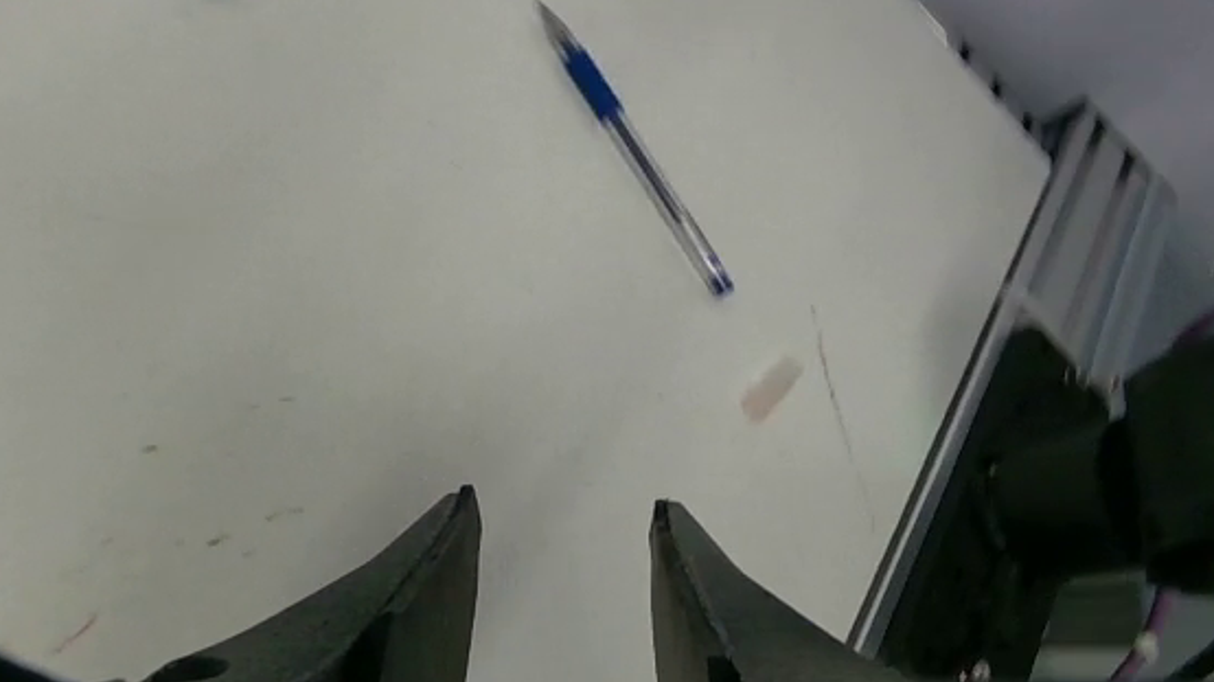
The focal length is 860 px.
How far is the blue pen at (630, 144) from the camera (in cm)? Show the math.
True size ≈ 14.0 cm
Opposite edges: (538, 2), (727, 293)
Size in the image = √((727 − 538)² + (293 − 2)²) = 347 px
Depth = focal length × true size ÷ size in the image = 860 × 14.0 ÷ 347 = 34.7 cm
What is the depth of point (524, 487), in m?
0.291
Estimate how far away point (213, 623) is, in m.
0.237
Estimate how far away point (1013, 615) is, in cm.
36.6
